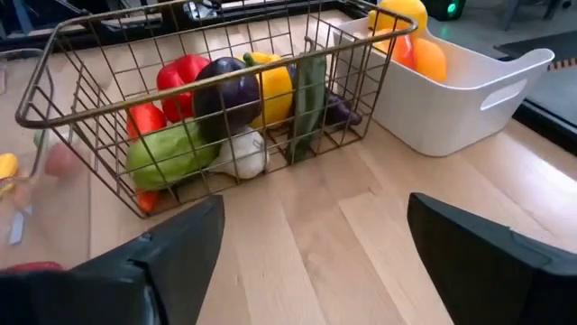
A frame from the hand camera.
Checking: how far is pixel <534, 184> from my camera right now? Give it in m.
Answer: Maybe 0.261 meters.
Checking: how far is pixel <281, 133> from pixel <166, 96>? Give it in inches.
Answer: I'd say 6.7 inches.
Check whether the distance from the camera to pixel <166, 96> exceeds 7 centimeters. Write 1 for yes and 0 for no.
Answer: 1
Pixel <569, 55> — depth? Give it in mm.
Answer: Approximately 2410 millimeters.
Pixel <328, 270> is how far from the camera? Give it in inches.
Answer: I'd estimate 8.3 inches.
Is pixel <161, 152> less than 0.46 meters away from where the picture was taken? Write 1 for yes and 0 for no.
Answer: 1
